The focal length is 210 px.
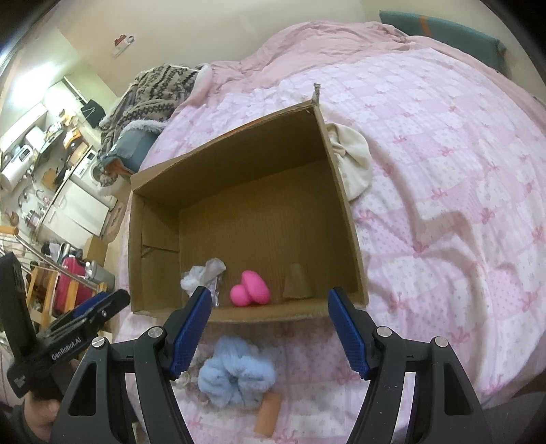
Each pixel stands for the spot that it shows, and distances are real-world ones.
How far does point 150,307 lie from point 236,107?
2.326ft

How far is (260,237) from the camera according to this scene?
28.4cm

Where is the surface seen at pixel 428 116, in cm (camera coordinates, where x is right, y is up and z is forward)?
(31.2, 23.8, 27.8)

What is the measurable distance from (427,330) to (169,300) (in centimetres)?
35.0

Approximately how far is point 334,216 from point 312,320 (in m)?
0.13

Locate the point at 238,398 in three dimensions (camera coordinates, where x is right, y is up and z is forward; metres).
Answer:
(-0.036, -0.174, 0.175)

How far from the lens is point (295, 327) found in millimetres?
223

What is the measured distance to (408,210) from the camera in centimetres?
23.6

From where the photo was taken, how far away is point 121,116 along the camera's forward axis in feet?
2.26

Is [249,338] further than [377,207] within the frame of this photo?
No

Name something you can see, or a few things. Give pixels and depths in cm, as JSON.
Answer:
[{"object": "light blue fluffy scrunchie", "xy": [235, 376], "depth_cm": 17.1}, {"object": "cream cloth", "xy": [353, 164], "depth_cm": 28.3}]

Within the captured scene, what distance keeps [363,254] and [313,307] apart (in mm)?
103

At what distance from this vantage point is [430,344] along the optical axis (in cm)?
6.3

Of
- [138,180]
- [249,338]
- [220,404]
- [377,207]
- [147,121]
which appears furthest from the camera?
[147,121]

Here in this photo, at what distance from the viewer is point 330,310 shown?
0.357 feet

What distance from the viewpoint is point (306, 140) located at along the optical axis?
8.79 inches

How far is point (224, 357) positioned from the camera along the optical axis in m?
0.19

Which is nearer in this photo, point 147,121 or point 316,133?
point 316,133
